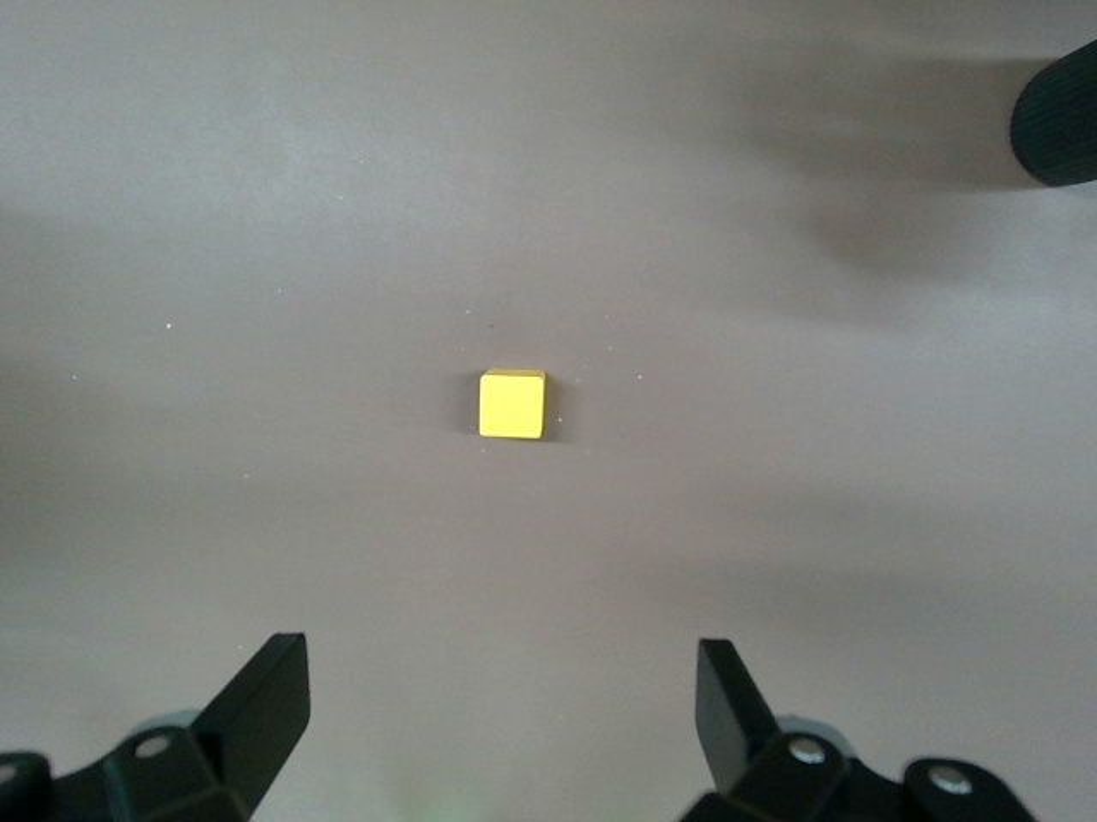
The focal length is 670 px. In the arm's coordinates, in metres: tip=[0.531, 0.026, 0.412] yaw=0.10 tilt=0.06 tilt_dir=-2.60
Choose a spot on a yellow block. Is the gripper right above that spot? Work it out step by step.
Yellow block: at (511, 394)
Spot straight below the gripper: (562, 414)
Error right in the picture ≈ -0.038 m
Error up in the picture ≈ 0.023 m
Picture right, in the arm's axes = (cos(yaw), sin(yaw)) = (cos(0.10), sin(0.10)) = (0.995, 0.100)
Picture up, in the arm's axes = (-sin(yaw), cos(yaw)) = (-0.100, 0.995)
Move = error right * picture right + error up * picture up = -0.038 * (0.995, 0.100) + 0.023 * (-0.100, 0.995) = (-0.040, 0.019) m
New position = tip + move = (0.531, 0.026) + (-0.040, 0.019) = (0.491, 0.045) m
Distance to move = sqrt((-0.040)^2 + 0.019^2) = 0.044 m
Lined up (within 0.02 m)? 0.044 >= 0.02, so no
